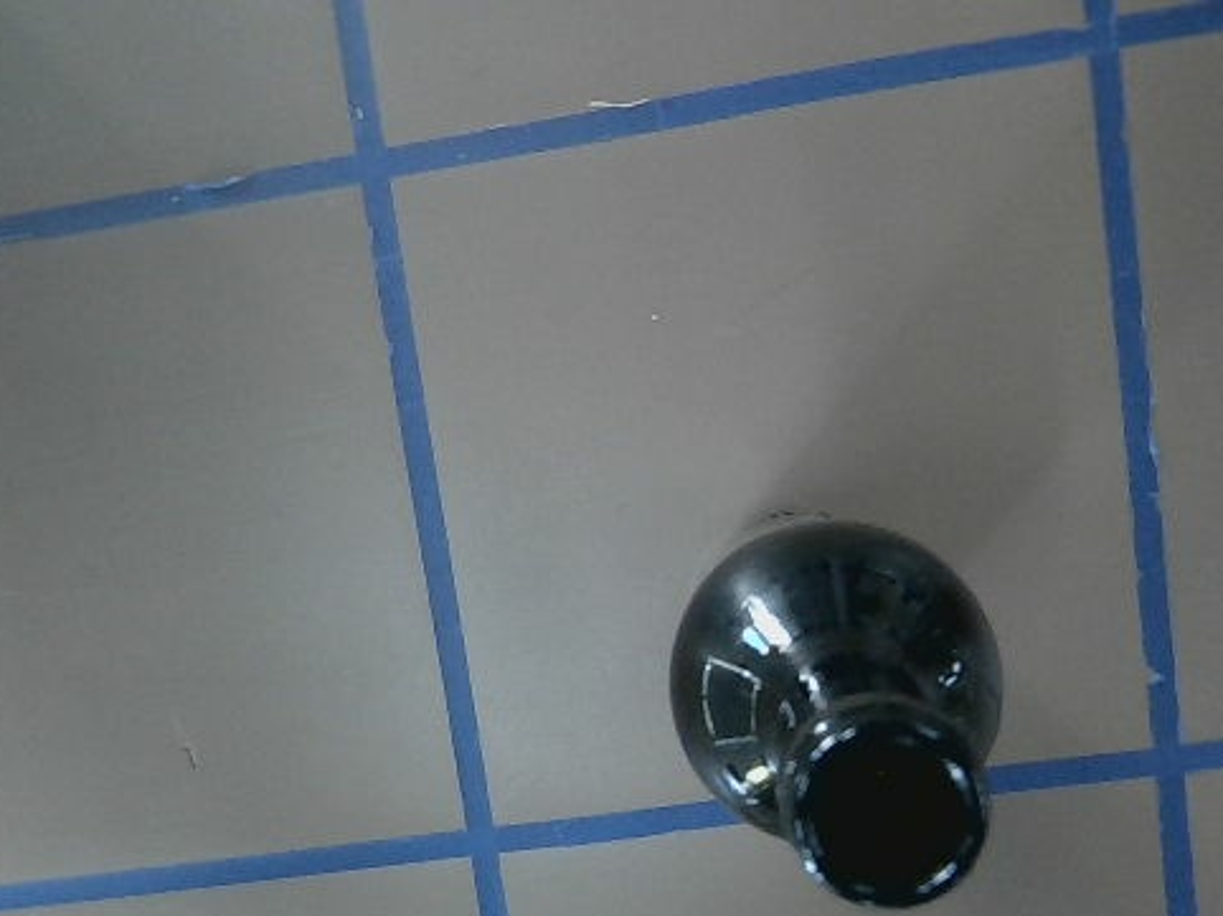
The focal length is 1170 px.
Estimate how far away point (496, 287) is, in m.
0.398
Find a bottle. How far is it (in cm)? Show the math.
Location: (871, 620)
Opposite edges: (756, 822), (956, 580)
Size in pixels = √((956 − 756)² + (822 − 580)²) = 314 px
Physical size ≈ 6.6 cm
Depth = focal length × physical size / size in pixels = 1170 × 6.6 / 314 = 24.6 cm
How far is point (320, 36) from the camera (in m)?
0.392
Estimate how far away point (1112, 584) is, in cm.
39.5
